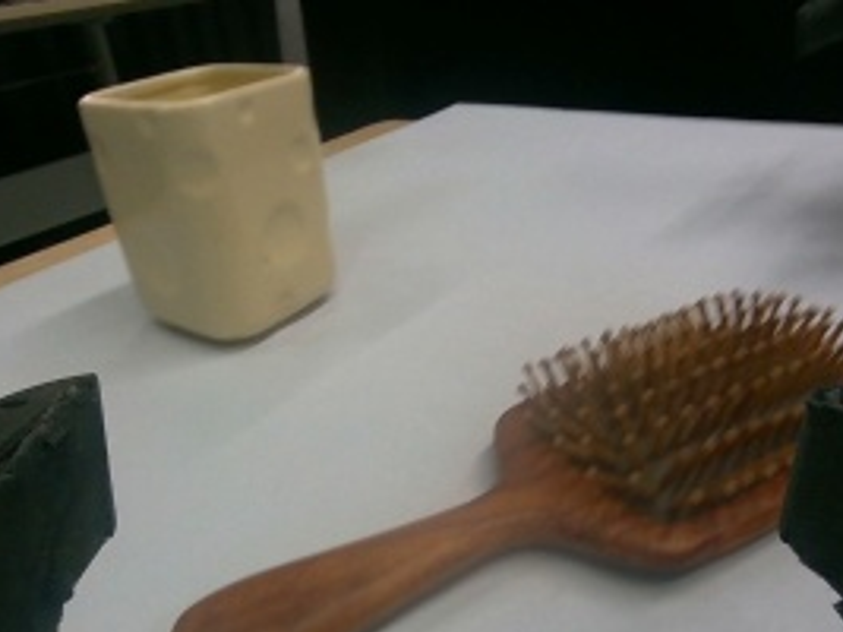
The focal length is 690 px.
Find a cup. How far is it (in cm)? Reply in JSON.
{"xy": [209, 197], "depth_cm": 28.4}
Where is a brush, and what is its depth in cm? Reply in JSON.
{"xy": [595, 459], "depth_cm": 20.4}
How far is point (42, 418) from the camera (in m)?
0.077
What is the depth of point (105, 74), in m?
1.665
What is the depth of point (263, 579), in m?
0.182
